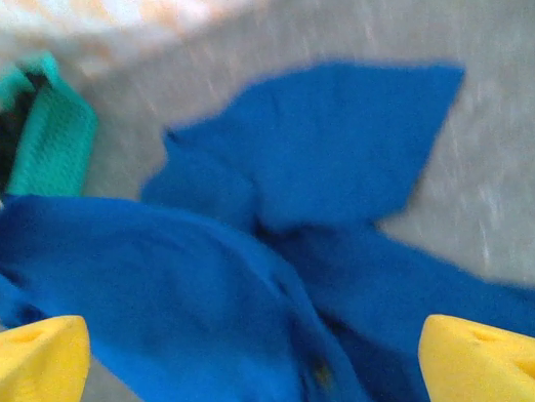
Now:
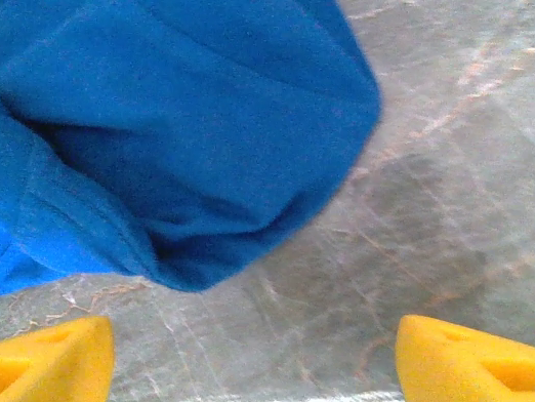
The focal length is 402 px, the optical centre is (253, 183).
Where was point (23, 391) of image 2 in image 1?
on the gripper
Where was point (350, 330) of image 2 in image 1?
out of view
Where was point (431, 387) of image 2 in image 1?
on the gripper
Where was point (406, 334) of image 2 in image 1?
on the gripper
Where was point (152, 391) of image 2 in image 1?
out of view
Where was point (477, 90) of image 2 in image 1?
out of view
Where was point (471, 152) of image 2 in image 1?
out of view
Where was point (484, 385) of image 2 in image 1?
on the gripper
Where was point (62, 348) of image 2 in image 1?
on the gripper
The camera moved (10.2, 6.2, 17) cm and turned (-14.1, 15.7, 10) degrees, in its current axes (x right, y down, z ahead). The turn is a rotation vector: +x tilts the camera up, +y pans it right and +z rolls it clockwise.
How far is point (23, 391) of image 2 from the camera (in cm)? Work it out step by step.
In image 1: it moves with the camera, so can't triangulate
Depth ≈ 6.0 cm
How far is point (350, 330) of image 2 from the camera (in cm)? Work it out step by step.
In image 1: out of view, so can't triangulate
Depth ≈ 13.4 cm
